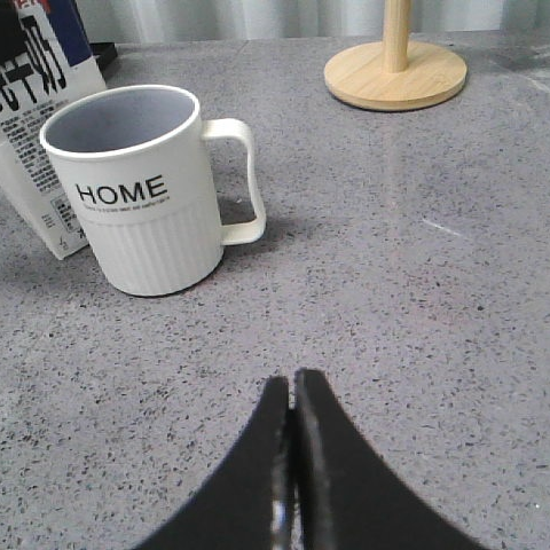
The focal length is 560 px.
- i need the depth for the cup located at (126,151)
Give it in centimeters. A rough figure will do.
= 27
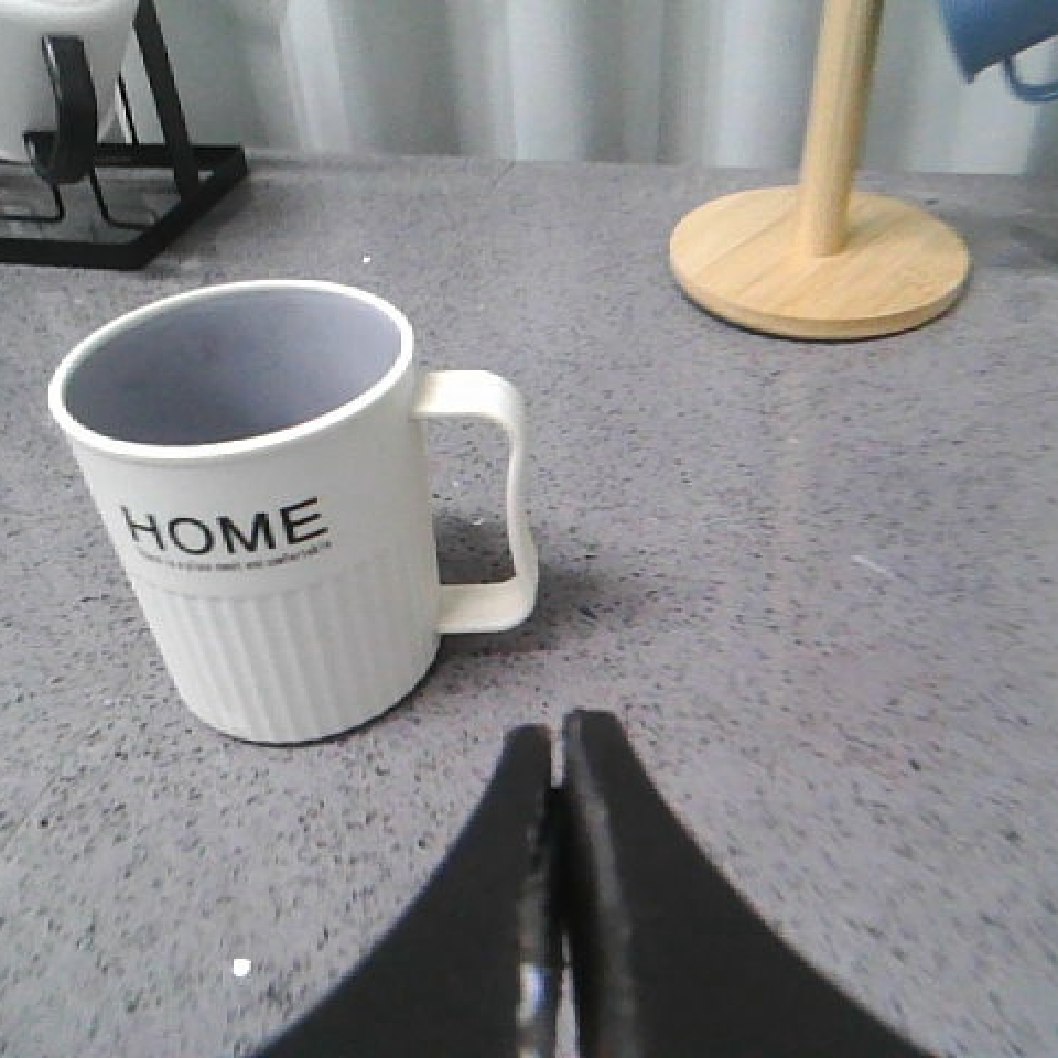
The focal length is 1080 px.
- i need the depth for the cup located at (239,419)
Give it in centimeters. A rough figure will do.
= 30
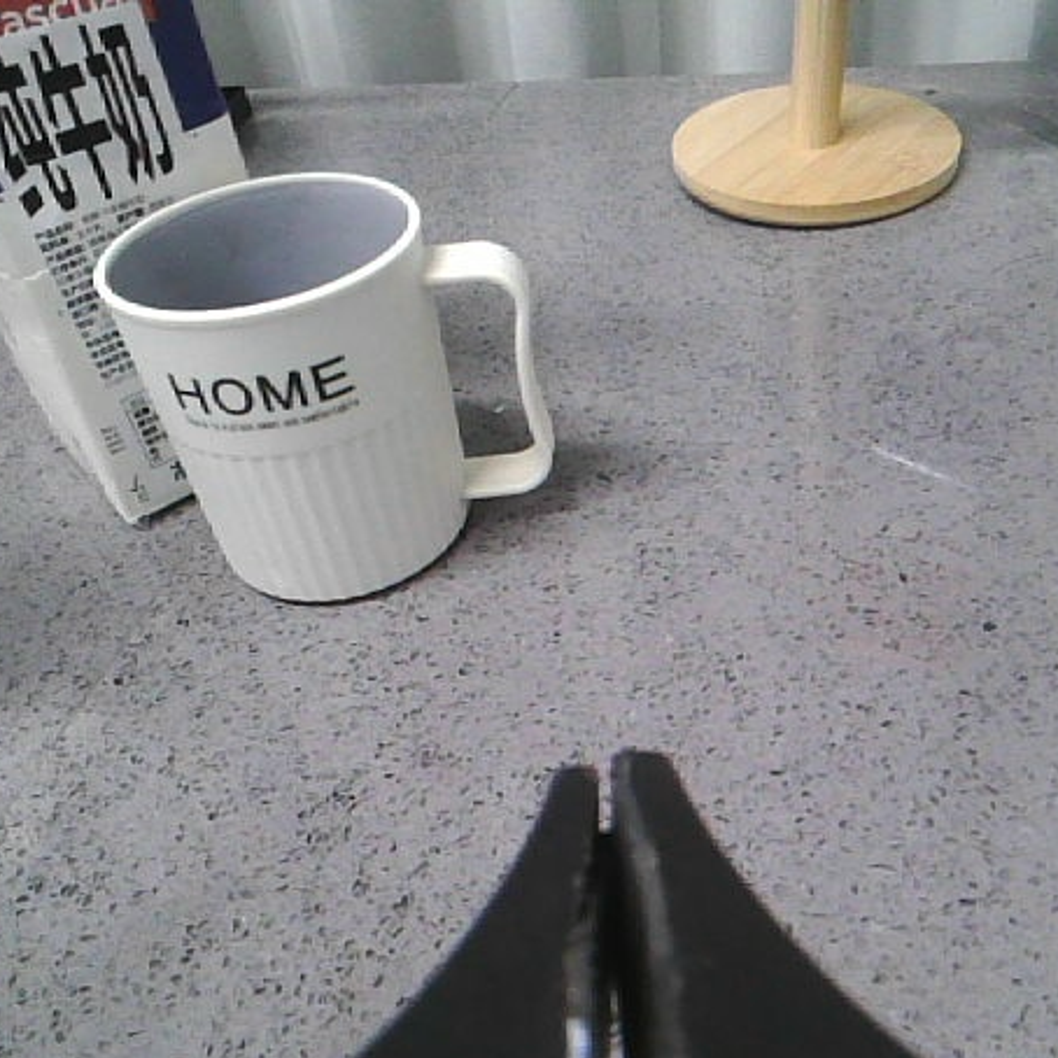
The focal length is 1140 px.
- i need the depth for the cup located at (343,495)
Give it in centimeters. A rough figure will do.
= 31
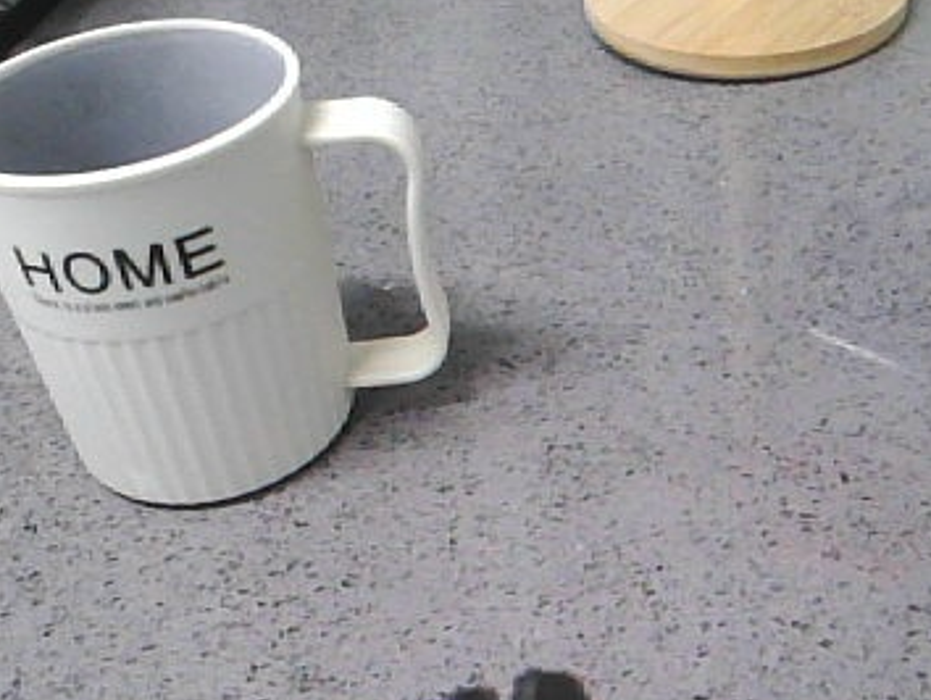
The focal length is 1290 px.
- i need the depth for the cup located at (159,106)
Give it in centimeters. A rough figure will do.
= 33
